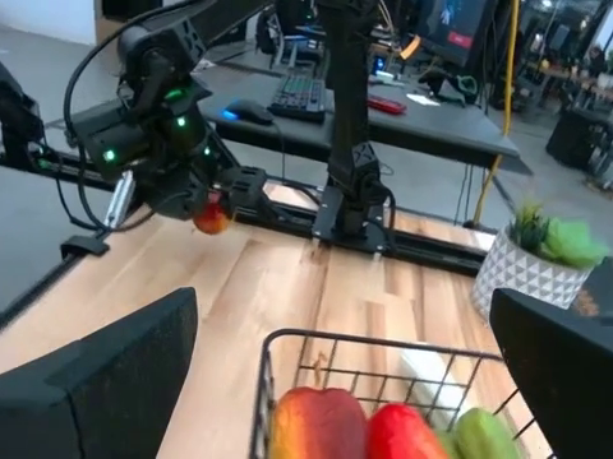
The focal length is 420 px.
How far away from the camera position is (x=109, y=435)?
67 millimetres

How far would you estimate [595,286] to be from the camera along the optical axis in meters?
2.646

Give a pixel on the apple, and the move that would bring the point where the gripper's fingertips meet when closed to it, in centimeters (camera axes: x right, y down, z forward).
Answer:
(210, 219), offset (-14.4, -3.2, 46.0)

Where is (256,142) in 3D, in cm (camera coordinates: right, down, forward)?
(-12.3, -21.4, 101.4)

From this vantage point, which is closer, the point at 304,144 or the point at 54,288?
the point at 54,288

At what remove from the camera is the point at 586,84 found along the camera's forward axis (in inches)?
191.31

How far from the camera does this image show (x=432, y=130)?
3.209 feet

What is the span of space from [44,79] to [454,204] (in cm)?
375.4

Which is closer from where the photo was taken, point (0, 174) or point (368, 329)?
point (368, 329)

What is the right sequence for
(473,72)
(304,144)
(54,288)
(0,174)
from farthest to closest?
1. (0,174)
2. (473,72)
3. (304,144)
4. (54,288)

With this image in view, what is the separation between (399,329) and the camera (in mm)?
561

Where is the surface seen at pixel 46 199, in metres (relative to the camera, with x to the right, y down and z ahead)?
(-1.349, -0.156, 2.143)

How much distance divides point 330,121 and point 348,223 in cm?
51.2

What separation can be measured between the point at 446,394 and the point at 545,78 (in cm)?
608.6

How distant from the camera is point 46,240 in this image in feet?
6.122

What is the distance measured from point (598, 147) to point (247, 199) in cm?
535.8

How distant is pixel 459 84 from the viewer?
53.64 inches

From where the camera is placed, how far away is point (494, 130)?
1.095m
